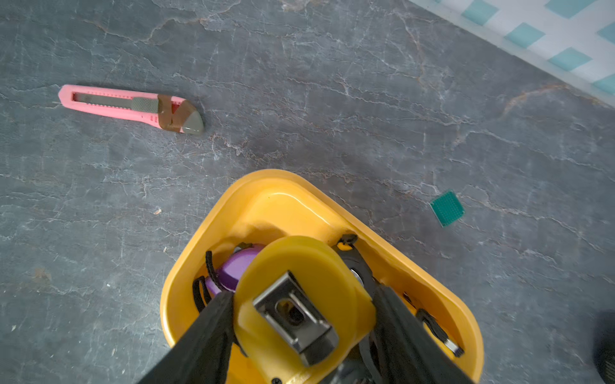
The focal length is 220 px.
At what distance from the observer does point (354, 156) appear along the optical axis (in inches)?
9.56

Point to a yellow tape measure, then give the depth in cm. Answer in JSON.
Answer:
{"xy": [292, 266], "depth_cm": 9.0}

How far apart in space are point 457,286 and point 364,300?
0.699 feet

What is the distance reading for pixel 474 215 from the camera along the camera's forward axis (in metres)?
0.24

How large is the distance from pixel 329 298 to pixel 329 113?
19.7 cm

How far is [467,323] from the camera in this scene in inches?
6.79

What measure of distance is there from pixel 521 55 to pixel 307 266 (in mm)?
355

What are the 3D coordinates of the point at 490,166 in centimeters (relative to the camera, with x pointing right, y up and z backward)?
(21.3, 2.0, -24.4)

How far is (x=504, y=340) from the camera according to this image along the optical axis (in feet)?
0.77

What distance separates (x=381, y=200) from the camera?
0.24 metres

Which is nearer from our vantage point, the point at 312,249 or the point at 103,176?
the point at 312,249

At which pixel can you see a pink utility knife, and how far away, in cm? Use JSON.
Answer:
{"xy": [133, 107], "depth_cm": 22.9}

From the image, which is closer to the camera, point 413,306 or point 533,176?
point 413,306

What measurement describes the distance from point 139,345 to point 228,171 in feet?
0.65

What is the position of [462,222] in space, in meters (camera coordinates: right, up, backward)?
(0.178, -0.038, -0.241)

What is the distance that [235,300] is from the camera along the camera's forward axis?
0.301 feet

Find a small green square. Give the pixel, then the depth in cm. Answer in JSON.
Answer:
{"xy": [446, 208], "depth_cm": 24.0}

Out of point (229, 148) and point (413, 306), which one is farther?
point (229, 148)

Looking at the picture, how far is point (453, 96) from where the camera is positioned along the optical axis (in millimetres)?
247

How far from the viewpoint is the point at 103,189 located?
239 mm
